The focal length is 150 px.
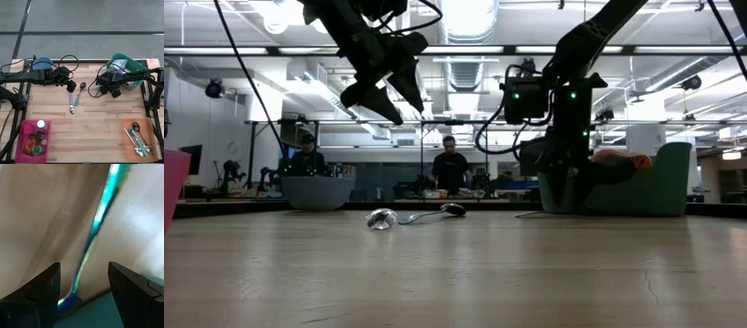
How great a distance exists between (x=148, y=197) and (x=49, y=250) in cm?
8.8

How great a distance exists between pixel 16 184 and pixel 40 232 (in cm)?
3.3

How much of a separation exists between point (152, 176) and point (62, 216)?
7.2cm

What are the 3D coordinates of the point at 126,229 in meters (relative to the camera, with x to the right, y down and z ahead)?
(0.038, -0.014, 0.130)

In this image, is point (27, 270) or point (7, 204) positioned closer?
point (7, 204)

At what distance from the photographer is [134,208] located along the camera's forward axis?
12.0cm

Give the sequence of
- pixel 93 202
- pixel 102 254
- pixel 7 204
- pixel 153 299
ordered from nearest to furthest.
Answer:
pixel 153 299
pixel 7 204
pixel 93 202
pixel 102 254

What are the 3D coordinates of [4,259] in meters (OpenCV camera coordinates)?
(-0.055, 0.010, 0.102)

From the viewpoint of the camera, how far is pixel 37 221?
3.79 inches

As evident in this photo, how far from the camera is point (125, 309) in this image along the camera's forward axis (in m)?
0.089

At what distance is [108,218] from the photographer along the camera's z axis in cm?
11.6

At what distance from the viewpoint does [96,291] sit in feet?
0.531

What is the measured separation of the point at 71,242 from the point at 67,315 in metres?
0.079

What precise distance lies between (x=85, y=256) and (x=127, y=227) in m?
0.043

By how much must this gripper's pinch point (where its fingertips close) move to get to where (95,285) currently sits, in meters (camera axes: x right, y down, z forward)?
(0.010, 0.023, 0.047)

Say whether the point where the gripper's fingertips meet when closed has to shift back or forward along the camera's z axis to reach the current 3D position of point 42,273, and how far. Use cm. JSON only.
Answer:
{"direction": "back", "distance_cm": 2.5}

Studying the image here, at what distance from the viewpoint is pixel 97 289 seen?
16.2cm

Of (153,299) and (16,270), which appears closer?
(153,299)

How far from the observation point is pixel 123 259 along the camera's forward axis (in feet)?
0.493

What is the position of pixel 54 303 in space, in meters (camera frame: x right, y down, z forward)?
(-0.016, 0.033, 0.085)

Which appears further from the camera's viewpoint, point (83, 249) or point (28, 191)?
point (83, 249)

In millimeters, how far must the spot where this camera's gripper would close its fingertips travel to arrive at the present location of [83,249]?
21

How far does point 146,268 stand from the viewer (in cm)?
17.4

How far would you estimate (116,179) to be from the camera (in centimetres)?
10.1

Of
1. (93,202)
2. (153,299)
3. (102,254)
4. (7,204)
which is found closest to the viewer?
(153,299)

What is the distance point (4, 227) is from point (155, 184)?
4.43 inches

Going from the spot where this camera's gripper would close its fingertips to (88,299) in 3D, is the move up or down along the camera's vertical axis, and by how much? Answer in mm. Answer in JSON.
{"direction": "down", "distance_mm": 39}
